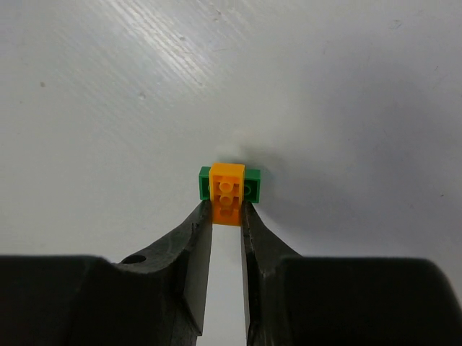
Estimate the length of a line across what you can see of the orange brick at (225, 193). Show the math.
Real size ~ 1.6 cm
Edges: (210, 193), (243, 195)
Size in pixels = sqrt((243 - 210)**2 + (195 - 193)**2) = 33 px
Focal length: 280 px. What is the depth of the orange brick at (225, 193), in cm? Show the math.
Depth = focal length * real size / size in pixels = 280 * 1.6 / 33 = 13.6 cm
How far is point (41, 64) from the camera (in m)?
0.158
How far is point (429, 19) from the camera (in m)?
0.111
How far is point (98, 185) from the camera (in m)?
0.193
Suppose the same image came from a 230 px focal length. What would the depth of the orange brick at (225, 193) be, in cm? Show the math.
Depth = focal length * real size / size in pixels = 230 * 1.6 / 33 = 11.2 cm
